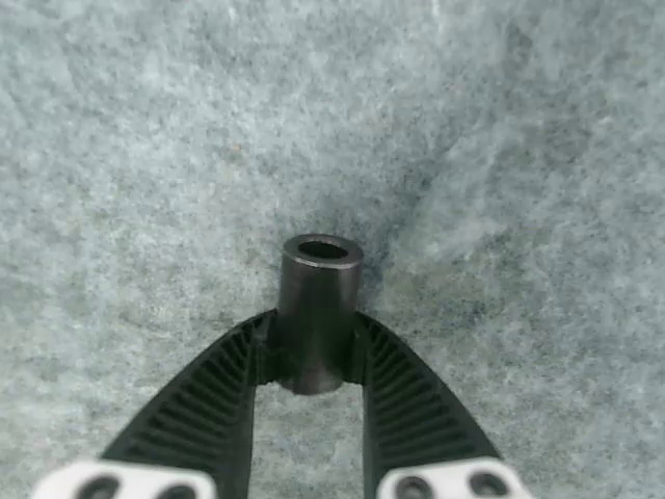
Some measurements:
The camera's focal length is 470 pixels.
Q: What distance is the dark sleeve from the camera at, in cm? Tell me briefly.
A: 9.9 centimetres.
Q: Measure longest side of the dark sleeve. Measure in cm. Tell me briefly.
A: 3.9 centimetres, roughly.
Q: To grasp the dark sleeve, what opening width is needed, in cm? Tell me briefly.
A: About 1.7 centimetres across.
